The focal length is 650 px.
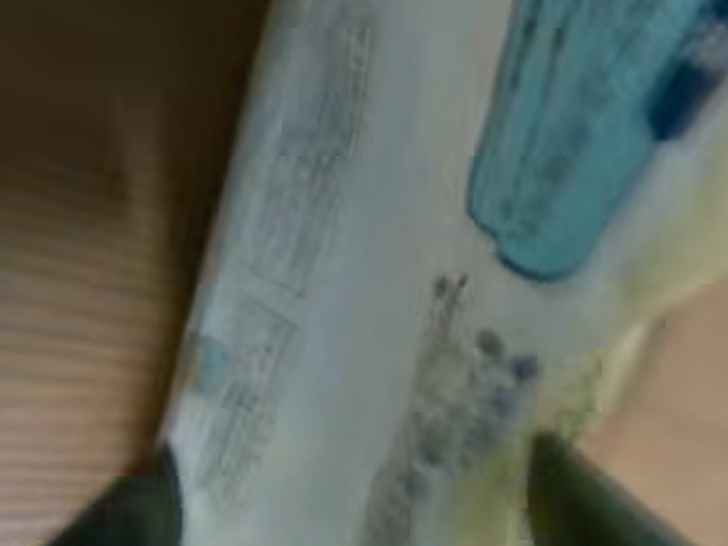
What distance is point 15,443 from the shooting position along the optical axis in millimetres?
132

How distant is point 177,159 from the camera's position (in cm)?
13.9

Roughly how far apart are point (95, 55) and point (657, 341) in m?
0.655

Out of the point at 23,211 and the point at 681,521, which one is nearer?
the point at 23,211

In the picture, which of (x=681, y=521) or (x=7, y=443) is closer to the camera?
(x=7, y=443)

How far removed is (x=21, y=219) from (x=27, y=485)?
2.36 inches

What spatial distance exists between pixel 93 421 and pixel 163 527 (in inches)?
2.75

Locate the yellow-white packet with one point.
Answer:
(387, 243)

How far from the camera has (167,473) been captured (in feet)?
0.290

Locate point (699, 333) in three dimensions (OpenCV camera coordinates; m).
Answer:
(0.327, 0.058, 0.646)

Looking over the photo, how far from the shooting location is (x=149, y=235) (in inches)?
5.53

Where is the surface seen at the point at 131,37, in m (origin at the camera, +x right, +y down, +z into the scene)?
(-0.045, -0.045, 0.122)

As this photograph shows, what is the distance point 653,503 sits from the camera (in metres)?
0.632

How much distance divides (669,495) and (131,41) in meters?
0.656

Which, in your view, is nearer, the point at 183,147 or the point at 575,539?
the point at 575,539

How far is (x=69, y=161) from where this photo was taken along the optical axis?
0.121m

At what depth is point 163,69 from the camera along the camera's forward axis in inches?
5.10

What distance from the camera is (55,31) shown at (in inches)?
4.36
